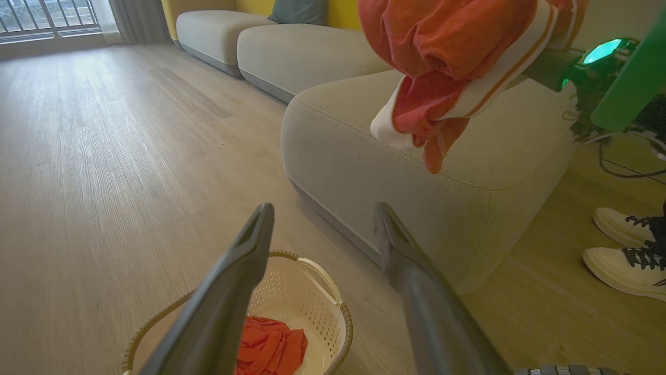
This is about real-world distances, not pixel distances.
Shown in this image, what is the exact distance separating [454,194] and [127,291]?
706 mm

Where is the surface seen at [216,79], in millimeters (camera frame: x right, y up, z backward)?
(-810, 716, -1790)

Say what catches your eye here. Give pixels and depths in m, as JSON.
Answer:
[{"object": "basket", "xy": [317, 297], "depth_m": 0.462}, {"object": "seat", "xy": [395, 177], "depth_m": 0.441}, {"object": "striped garment", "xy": [447, 58], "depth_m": 0.162}]

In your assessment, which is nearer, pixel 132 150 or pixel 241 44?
pixel 132 150

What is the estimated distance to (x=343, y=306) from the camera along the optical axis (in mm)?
399

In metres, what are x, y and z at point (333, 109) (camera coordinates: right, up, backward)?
(0.005, 0.154, -0.551)

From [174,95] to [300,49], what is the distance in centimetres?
89.2

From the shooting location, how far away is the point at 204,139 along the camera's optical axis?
3.676 ft

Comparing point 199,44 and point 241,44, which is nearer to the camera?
point 241,44

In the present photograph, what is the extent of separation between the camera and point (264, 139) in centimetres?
115.2

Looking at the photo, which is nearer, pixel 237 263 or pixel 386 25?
pixel 237 263

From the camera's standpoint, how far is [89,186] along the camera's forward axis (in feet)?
2.747

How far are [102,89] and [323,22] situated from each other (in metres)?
1.478

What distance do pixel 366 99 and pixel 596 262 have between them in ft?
2.452

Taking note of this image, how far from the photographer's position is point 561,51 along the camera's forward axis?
168mm

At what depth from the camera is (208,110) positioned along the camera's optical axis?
1.372 metres

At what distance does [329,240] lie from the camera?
0.707 meters

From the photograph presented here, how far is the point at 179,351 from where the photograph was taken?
2.08 inches
